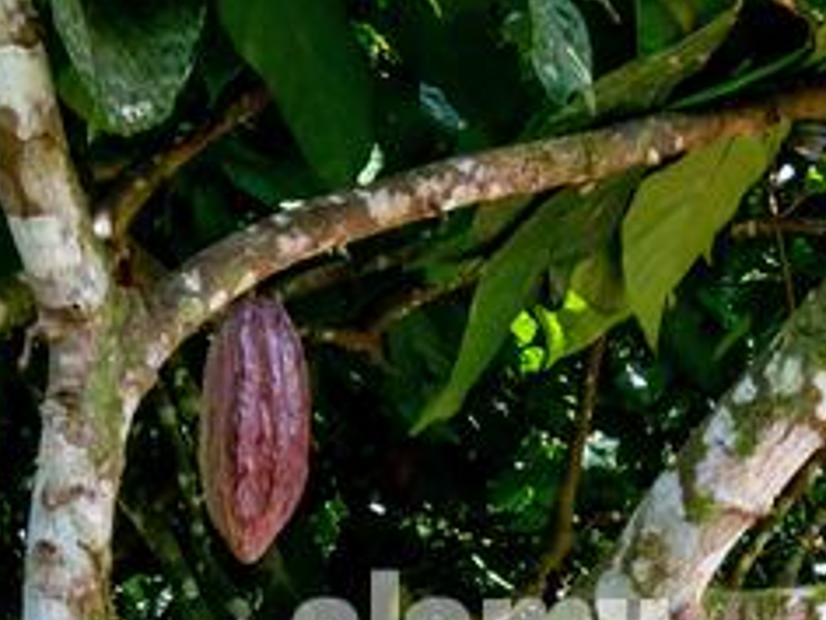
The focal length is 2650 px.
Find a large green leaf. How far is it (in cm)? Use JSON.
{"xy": [306, 50], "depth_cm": 176.8}
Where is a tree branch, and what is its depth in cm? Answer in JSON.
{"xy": [463, 194], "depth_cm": 168.6}
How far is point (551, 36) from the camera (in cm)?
148.4
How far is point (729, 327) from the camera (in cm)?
261.0
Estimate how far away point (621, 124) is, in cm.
176.2
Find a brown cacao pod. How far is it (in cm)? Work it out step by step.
Position in the image: (253, 425)
Endpoints: (250, 562), (260, 299)
Size in the image = sqrt((260 - 250)^2 + (562 - 299)^2) = 263 px
Physical size: about 18.5 cm
Distance from the camera = focal length * physical size / size in the image = 2650 * 18.5 / 263 = 186.4 cm
